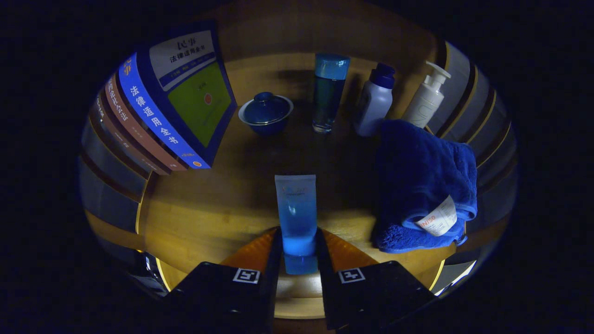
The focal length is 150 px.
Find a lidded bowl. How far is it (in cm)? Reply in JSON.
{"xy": [266, 112], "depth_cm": 17.4}
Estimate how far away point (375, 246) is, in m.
0.14
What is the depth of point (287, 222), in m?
0.12
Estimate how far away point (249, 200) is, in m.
0.17
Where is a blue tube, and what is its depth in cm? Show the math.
Pixel: (296, 213)
Edges: (280, 225), (317, 224)
Apparent span = √((317 - 280)² + (225 - 224)²) = 37 px
Actual span ≈ 3.2 cm
Depth = focal length × actual span / apparent span = 150 × 3.2 / 37 = 13.0 cm
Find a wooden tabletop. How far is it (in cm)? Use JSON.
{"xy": [209, 208], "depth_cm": 16.3}
